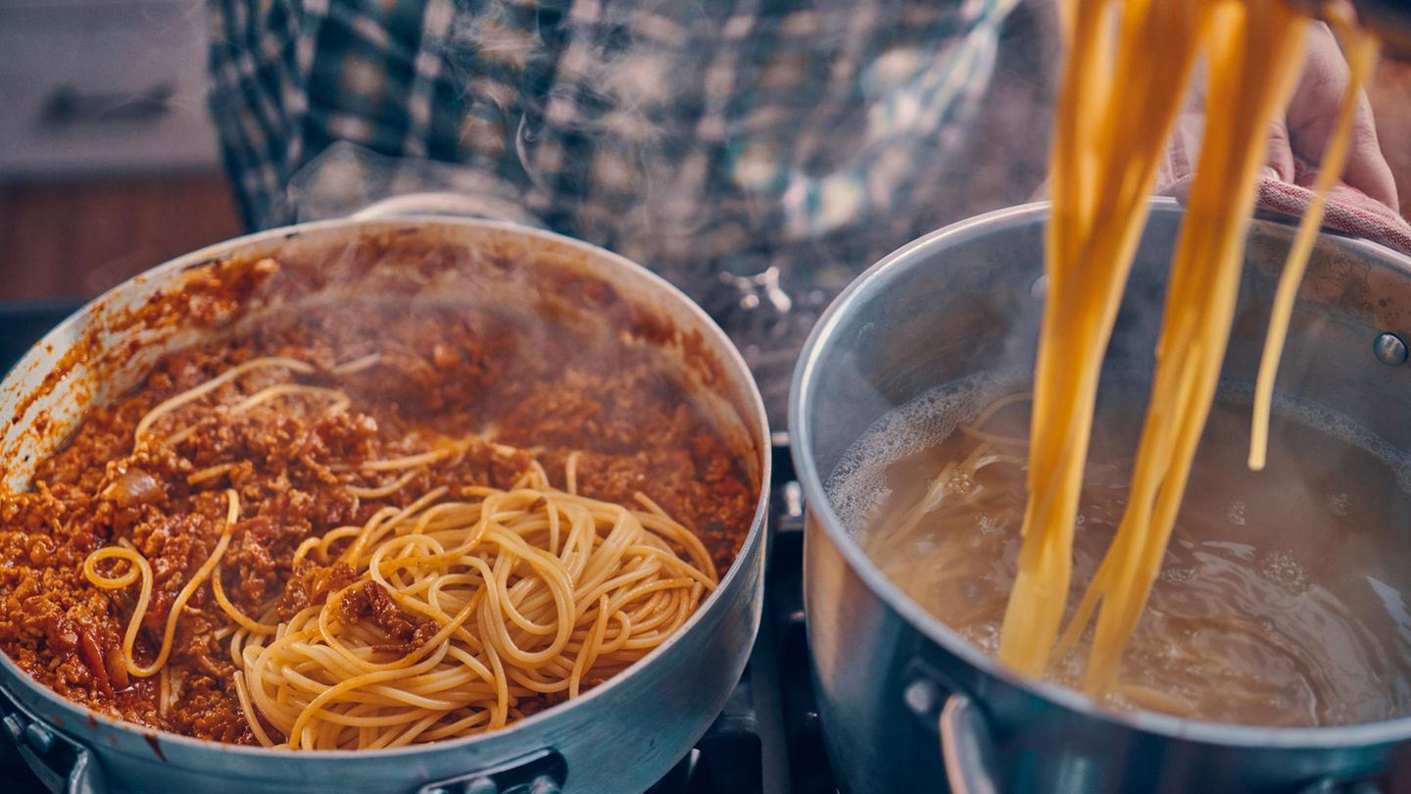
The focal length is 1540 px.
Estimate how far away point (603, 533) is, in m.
0.649
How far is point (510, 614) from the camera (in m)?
0.595
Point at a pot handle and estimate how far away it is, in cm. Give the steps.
Pixel: (448, 208)
Endpoints: (350, 215), (542, 223)
Apparent span = sqrt((542 - 350)^2 + (223 - 215)^2) = 192 px
Real span: about 9.3 cm
Distance from the camera = focal length * real span / apparent span = 1540 * 9.3 / 192 = 74.6 cm
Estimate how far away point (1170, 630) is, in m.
0.531
